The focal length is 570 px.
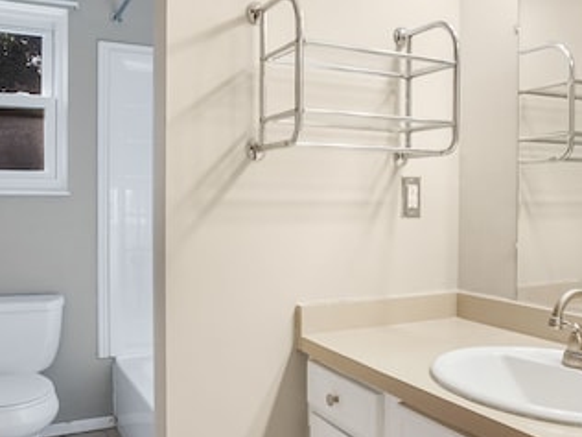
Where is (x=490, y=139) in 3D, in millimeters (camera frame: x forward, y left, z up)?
(1821, -636, 253)

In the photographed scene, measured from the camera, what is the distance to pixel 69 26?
9.64ft

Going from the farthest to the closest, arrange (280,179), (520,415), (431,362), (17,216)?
1. (17,216)
2. (280,179)
3. (431,362)
4. (520,415)

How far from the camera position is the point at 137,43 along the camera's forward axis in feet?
10.2

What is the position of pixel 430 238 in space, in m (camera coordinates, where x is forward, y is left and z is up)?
(1.87, -0.45, -0.07)

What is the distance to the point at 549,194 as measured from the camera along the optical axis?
1.67 meters

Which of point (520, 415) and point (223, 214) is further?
point (223, 214)

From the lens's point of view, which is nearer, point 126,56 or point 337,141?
point 337,141

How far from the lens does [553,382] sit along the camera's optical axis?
4.34 ft

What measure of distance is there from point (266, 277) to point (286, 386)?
0.33 metres

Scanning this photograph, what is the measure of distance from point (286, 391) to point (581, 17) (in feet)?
4.36

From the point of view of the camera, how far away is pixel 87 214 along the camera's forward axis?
300 cm

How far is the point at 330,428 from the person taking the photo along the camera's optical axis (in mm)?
1518

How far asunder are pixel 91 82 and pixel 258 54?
5.75 ft

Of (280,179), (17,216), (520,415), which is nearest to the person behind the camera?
(520,415)

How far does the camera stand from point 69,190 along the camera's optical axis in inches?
116

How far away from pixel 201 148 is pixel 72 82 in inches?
70.7

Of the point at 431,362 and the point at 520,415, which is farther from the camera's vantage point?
the point at 431,362

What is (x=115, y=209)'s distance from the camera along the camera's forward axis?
3.06 meters

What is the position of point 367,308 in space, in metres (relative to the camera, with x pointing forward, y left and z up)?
(1.71, -0.23, -0.27)

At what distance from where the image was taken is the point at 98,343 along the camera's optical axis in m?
3.05

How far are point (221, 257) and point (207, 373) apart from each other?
0.31 meters

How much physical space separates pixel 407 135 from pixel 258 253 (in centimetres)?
63
